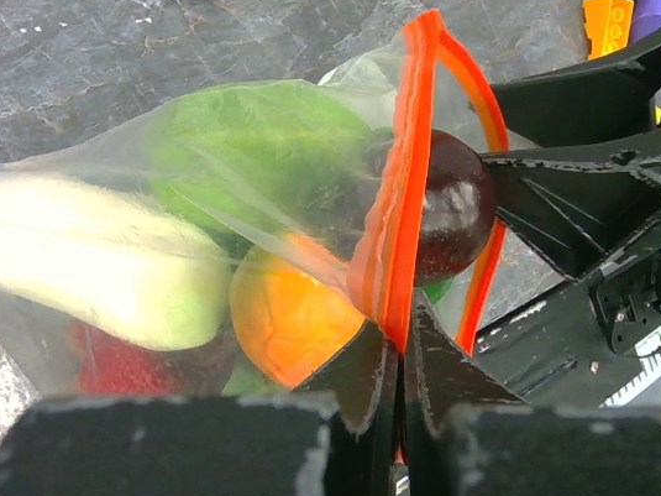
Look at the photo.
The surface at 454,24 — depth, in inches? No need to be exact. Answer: 17 inches
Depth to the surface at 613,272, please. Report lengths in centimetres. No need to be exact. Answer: 48 centimetres
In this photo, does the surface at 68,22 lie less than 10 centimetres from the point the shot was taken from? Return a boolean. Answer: False
